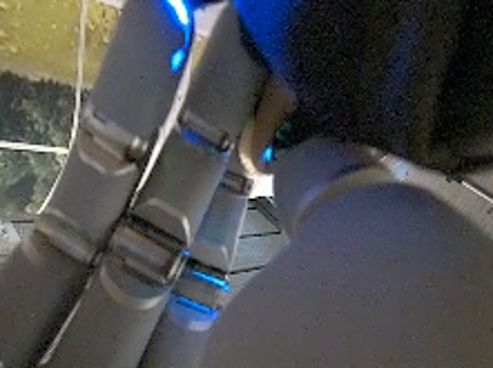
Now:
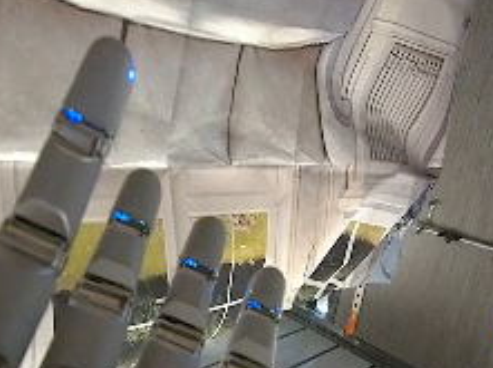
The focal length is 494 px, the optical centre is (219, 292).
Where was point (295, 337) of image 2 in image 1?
[269, 239]
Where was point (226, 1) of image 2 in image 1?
out of view
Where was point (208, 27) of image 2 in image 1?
out of view
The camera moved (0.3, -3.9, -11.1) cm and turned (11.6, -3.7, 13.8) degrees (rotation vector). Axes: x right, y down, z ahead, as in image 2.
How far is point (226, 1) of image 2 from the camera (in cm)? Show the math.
Match in image 1: out of view, so can't triangulate
Depth ≈ 59.8 cm
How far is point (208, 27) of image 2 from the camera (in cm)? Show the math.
Match in image 1: out of view, so can't triangulate
Depth ≈ 59.9 cm
